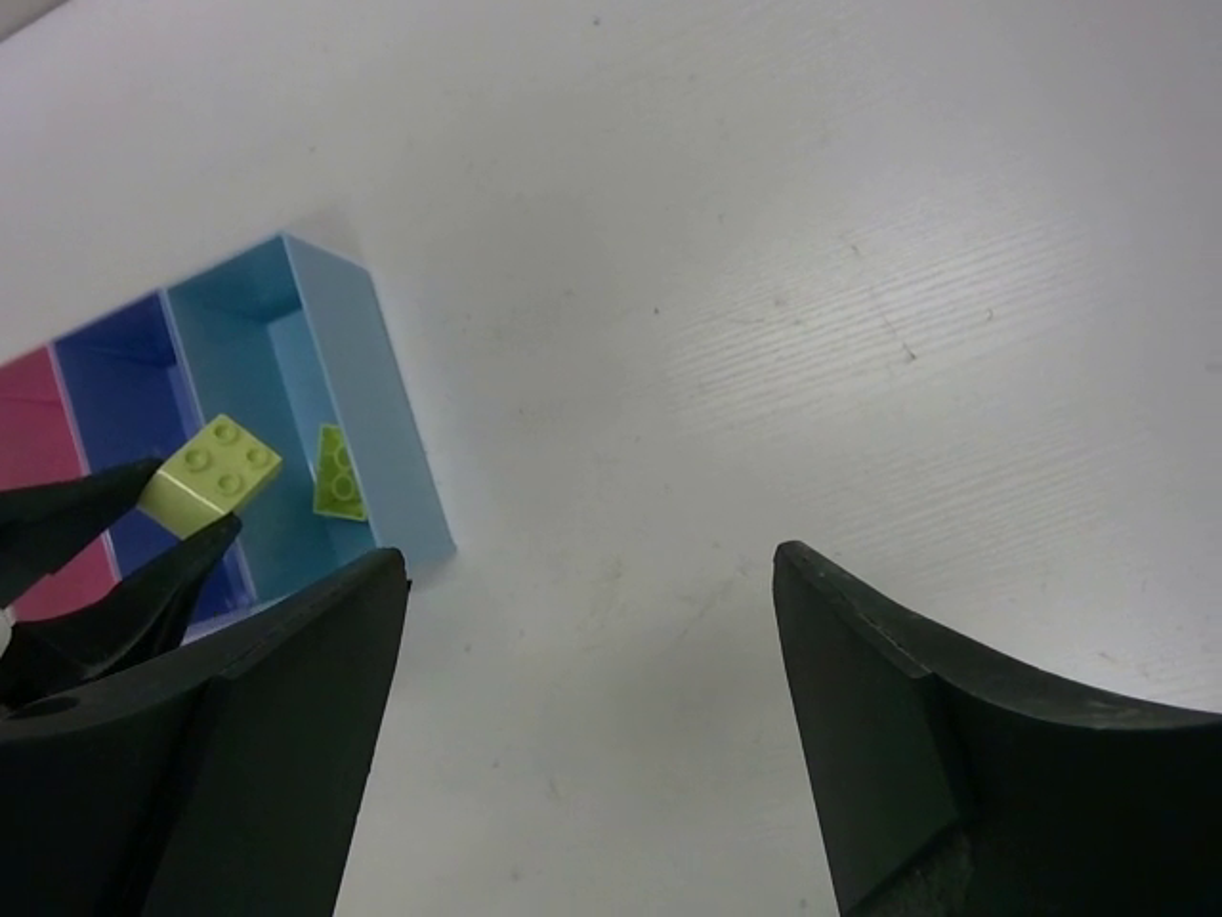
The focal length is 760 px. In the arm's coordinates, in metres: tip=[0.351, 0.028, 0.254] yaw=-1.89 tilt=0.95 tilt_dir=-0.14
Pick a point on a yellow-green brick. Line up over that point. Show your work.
Yellow-green brick: pixel (218, 472)
Where the gripper would land: (724, 524)
Offset right in the image: about -0.193 m
Offset up in the image: about 0.026 m
Image right, in the arm's axes = (cos(yaw), sin(yaw)) = (cos(-1.89), sin(-1.89)) = (-0.314, -0.949)
Image up, in the arm's axes = (-sin(yaw), cos(yaw)) = (0.949, -0.314)
Move = offset right * image right + offset up * image up = -0.193 * (-0.314, -0.949) + 0.026 * (0.949, -0.314) = (0.085, 0.175) m
Target = tip + move = (0.351, 0.028) + (0.085, 0.175) = (0.436, 0.203) m
Length of the move = sqrt(0.085^2 + 0.175^2) = 0.195 m
Lined up already (within 0.02 m)? 0.195 >= 0.02, so no
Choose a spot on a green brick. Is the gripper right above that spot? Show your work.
Green brick: pixel (337, 491)
Where the gripper would land: (724, 524)
Offset right in the image: about -0.196 m
Offset up in the image: about 0.019 m
Image right, in the arm's axes = (cos(yaw), sin(yaw)) = (cos(-1.89), sin(-1.89)) = (-0.314, -0.949)
Image up, in the arm's axes = (-sin(yaw), cos(yaw)) = (0.949, -0.314)
Move = offset right * image right + offset up * image up = -0.196 * (-0.314, -0.949) + 0.019 * (0.949, -0.314) = (0.080, 0.180) m
Target = tip + move = (0.351, 0.028) + (0.080, 0.180) = (0.431, 0.208) m
Length of the move = sqrt(0.080^2 + 0.180^2) = 0.197 m
Lined up (within 0.02 m)? 0.197 >= 0.02, so no
